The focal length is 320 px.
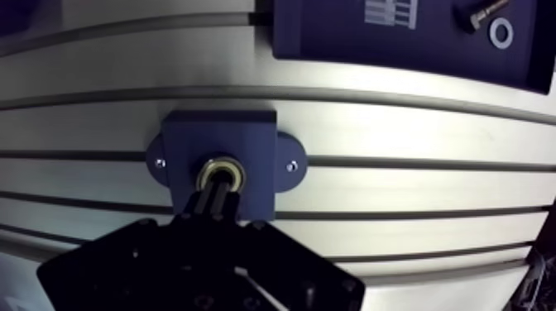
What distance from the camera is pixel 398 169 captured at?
0.773 ft

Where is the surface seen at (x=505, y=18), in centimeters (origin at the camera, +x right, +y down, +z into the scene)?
(17.0, -10.8, 17.0)

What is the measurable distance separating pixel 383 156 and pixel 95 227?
26.8cm

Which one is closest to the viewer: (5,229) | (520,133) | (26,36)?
(26,36)

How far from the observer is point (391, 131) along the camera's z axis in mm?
221

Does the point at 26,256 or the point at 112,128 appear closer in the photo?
the point at 112,128

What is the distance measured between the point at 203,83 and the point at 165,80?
0.091 ft

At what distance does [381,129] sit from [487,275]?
230 millimetres

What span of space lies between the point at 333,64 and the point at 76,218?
0.270 meters

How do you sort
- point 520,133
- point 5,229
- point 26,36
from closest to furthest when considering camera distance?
point 26,36 < point 520,133 < point 5,229

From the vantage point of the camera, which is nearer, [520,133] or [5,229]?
[520,133]

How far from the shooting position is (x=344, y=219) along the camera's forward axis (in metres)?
0.258

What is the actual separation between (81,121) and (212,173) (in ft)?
0.407

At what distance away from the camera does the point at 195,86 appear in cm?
20.9

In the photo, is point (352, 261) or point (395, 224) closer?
point (395, 224)

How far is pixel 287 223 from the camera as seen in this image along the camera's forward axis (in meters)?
0.259

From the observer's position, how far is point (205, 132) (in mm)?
198

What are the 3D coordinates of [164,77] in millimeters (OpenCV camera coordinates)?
(-77, -60, 205)

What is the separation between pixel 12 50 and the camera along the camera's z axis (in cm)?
19.3

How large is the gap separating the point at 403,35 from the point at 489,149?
12.9 centimetres

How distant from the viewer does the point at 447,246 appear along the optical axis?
0.272 meters

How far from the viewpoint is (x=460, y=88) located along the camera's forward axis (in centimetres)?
20.4

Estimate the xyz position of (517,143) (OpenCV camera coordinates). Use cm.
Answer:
(21.6, -1.8, 22.2)
